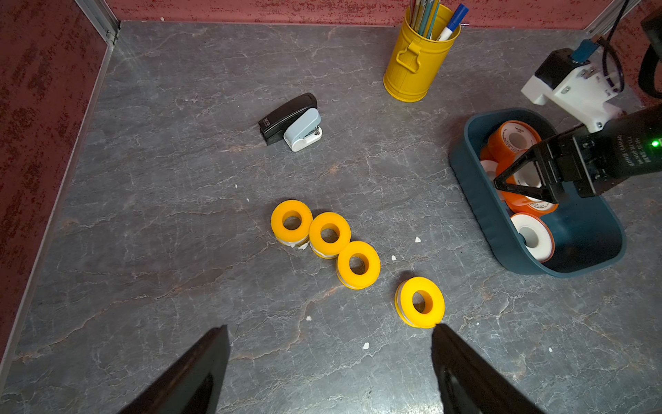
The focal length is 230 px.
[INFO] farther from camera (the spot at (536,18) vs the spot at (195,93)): spot at (536,18)
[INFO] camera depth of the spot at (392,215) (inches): 14.4
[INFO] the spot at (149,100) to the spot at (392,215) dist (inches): 17.9
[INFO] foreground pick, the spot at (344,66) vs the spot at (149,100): spot at (149,100)
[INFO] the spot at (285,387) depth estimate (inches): 10.7
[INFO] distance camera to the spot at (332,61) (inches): 18.9
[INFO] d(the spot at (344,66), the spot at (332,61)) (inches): 1.1
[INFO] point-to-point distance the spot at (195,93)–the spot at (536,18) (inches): 33.0
